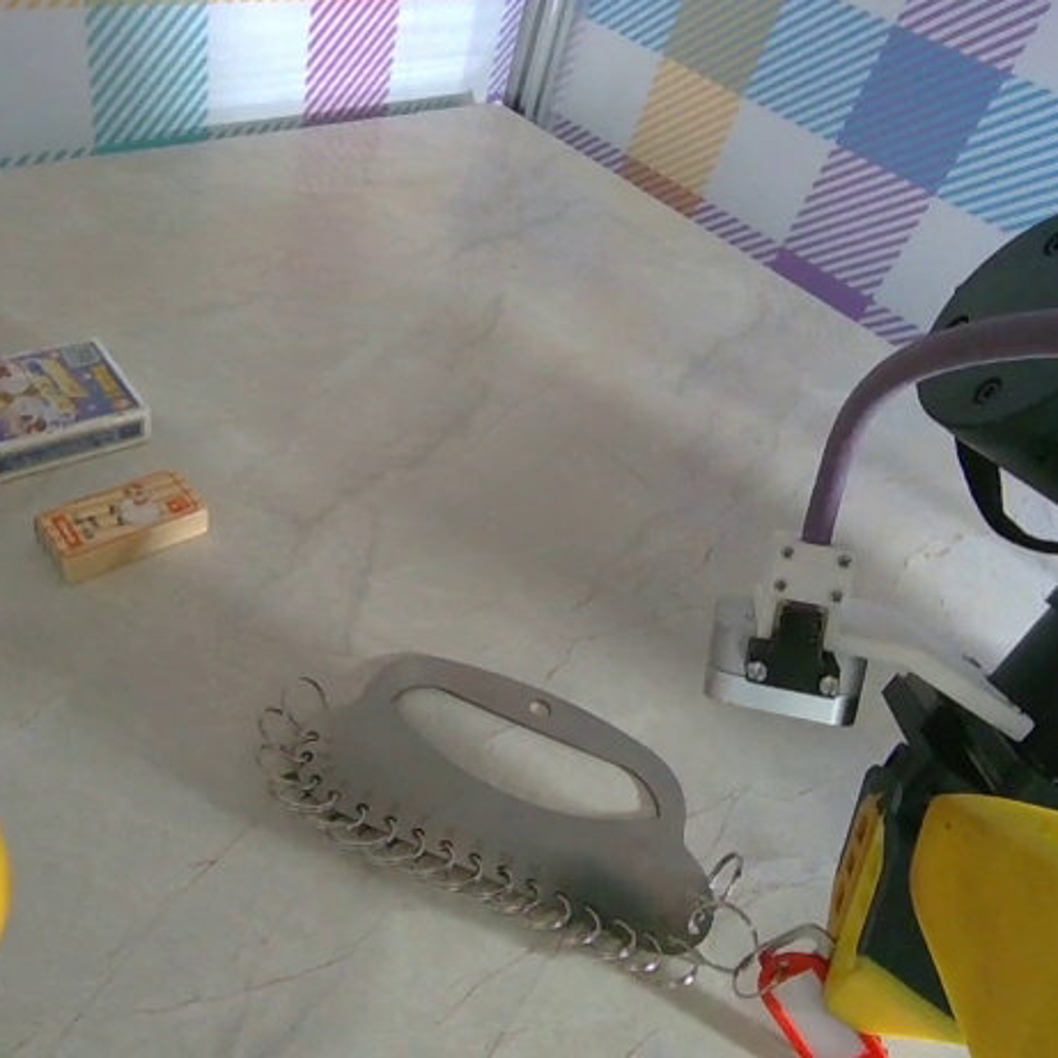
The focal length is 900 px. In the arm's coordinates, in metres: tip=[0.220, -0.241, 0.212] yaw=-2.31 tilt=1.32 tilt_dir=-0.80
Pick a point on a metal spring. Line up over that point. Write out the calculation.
Metal spring: pixel (671, 967)
Where the gripper would land: below the image
Gap right in the image ≈ 0.115 m
Gap up in the image ≈ 0.073 m
Image right, in the arm's axes = (cos(yaw), sin(yaw)) = (cos(-2.31), sin(-2.31)) = (-0.674, -0.739)
Image up, in the arm's axes = (-sin(yaw), cos(yaw)) = (0.739, -0.674)
Move = gap right × image right + gap up × image up = 0.115 × (-0.674, -0.739) + 0.073 × (0.739, -0.674) = (-0.024, -0.134) m
Target = tip + move = (0.220, -0.241) + (-0.024, -0.134) = (0.196, -0.375) m
Distance to move = √((-0.024)² + (-0.134)²) = 0.136 m
Lined up before the move (within 0.02 m)? 0.136 ≥ 0.02, so no
